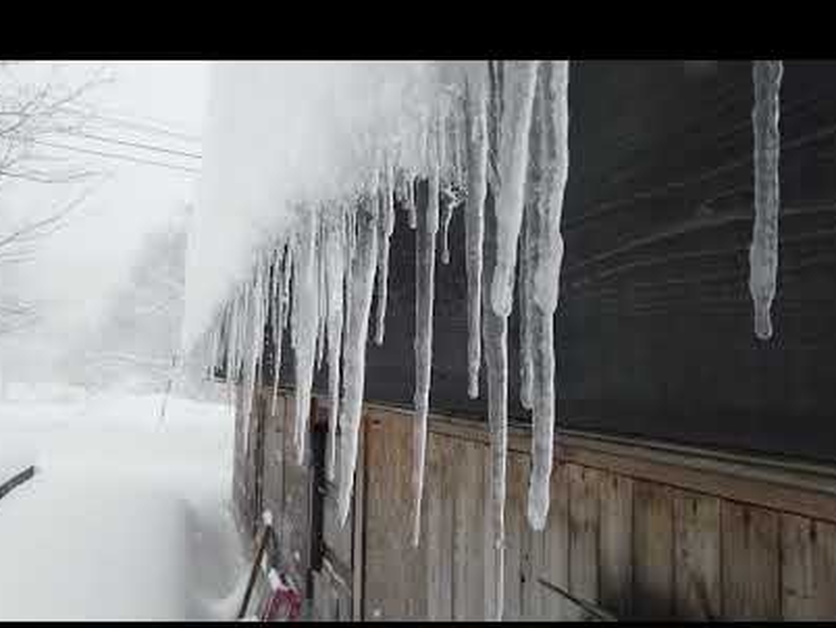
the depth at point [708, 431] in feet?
4.2
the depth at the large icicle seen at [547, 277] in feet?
4.3
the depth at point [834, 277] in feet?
3.6
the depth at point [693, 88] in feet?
4.0
